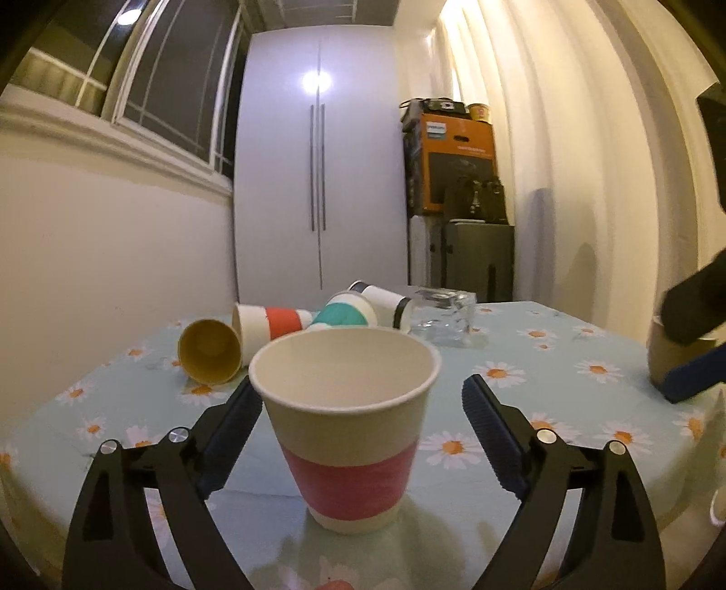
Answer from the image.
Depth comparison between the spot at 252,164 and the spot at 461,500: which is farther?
The spot at 252,164.
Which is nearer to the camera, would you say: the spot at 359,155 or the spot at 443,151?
The spot at 443,151.
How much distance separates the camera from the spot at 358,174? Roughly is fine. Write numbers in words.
One hundred forty-nine centimetres.
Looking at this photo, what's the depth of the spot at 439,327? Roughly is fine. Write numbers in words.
Thirty-eight centimetres.
